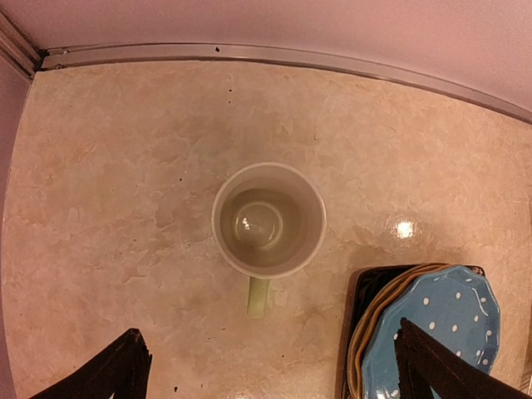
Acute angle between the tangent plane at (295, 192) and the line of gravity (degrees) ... 6
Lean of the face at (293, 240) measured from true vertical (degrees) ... 5
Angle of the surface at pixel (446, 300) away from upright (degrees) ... 87
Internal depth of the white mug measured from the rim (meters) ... 0.10
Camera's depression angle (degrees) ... 80
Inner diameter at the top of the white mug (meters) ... 0.07
